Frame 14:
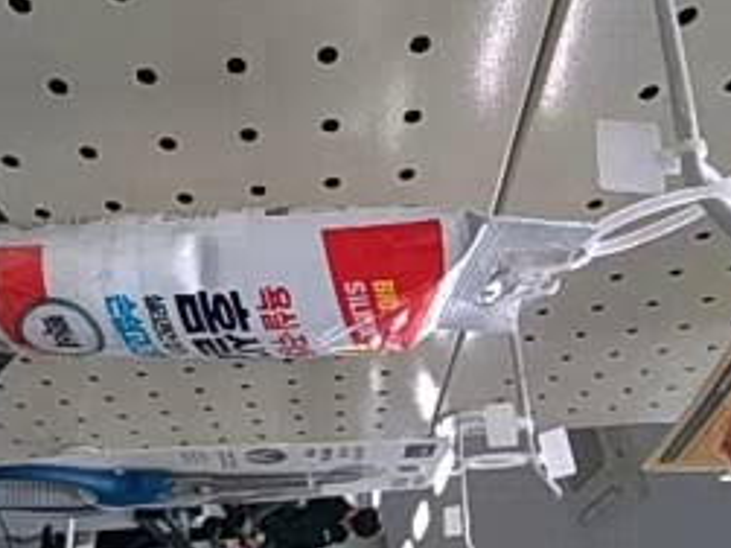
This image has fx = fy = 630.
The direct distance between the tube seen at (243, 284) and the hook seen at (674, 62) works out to 111 millimeters.
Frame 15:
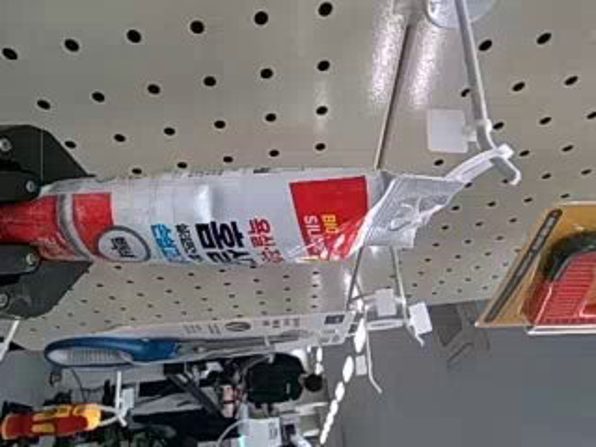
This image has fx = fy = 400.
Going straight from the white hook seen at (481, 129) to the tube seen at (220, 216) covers 92 millimeters.
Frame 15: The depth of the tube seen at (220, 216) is 107 millimeters.
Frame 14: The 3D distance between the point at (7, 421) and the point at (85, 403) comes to 62 millimeters.
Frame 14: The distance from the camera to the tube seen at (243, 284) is 105 millimeters.
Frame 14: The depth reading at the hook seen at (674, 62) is 152 millimeters.
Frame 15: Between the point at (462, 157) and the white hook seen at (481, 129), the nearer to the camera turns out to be the white hook seen at (481, 129).
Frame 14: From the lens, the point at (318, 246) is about 104 millimeters away.
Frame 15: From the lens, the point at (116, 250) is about 114 millimeters away.
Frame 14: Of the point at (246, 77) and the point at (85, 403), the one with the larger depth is the point at (85, 403).
